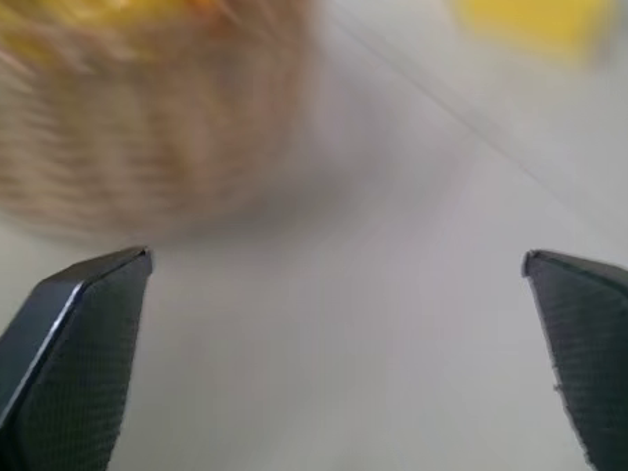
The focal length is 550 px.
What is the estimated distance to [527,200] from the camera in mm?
294

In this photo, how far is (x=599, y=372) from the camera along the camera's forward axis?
0.081m

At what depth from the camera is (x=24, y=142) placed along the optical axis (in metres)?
0.179

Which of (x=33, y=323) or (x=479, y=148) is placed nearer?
(x=33, y=323)

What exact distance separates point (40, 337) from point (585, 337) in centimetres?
7.7

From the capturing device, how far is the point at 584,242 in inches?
11.16

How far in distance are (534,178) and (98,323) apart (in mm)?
281

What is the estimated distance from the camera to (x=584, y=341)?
8.5cm

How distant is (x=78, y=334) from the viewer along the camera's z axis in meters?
0.068

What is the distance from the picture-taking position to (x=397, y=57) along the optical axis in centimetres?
34.9

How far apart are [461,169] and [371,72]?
3.35 inches

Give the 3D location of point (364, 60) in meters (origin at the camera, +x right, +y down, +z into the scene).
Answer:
(0.031, -0.109, 0.339)

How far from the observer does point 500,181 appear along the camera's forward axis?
11.77 inches

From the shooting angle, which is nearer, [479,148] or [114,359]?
[114,359]

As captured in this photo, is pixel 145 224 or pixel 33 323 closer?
pixel 33 323

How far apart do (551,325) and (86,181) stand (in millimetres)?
165

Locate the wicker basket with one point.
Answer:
[89,105]

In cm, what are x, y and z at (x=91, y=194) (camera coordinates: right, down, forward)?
(-8.4, -1.6, 20.4)
